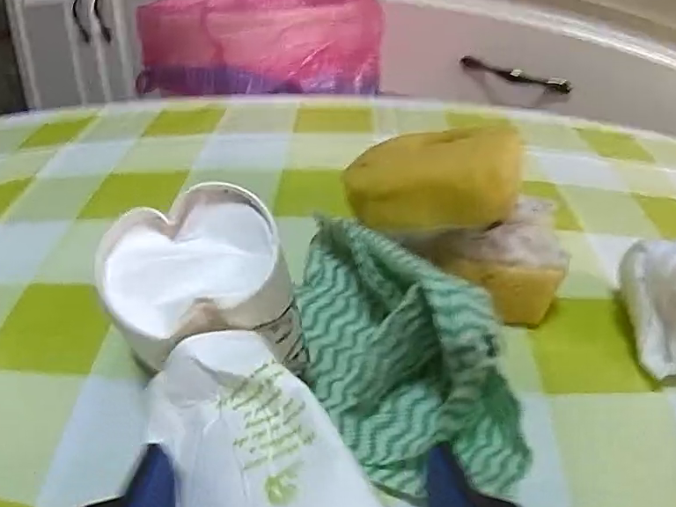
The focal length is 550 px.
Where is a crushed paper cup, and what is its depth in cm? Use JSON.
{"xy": [188, 280], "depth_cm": 14.8}
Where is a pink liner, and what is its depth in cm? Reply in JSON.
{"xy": [259, 38], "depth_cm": 41.8}
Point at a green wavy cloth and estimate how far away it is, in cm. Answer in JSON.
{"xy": [408, 350], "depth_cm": 16.5}
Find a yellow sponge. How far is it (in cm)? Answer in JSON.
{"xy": [435, 179], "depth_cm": 19.0}
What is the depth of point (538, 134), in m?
0.368
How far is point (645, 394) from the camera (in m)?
0.180
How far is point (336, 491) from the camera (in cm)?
10.3
